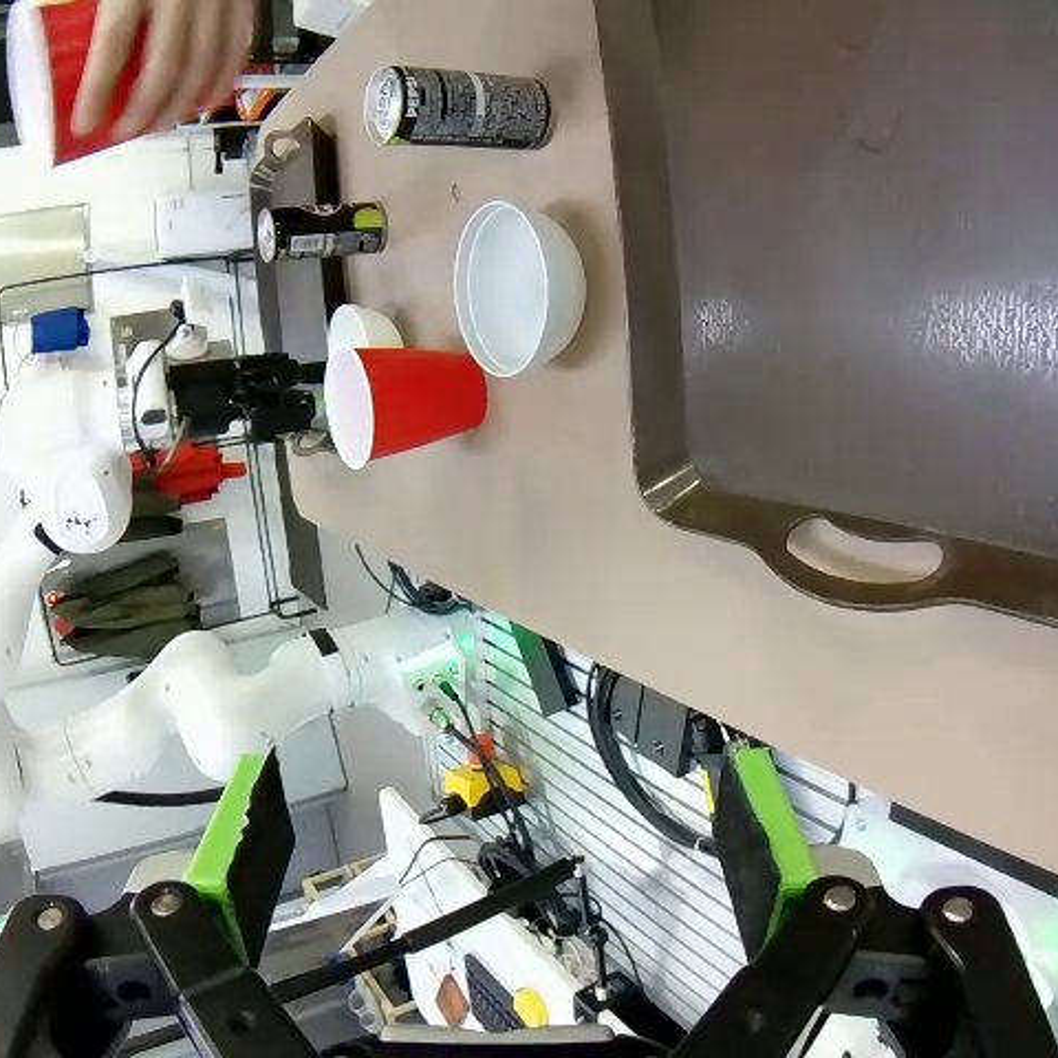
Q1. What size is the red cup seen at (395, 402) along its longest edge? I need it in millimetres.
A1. 130 millimetres

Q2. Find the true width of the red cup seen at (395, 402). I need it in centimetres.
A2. 7.7 centimetres

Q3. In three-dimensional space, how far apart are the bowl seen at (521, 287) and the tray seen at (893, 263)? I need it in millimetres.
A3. 291 millimetres

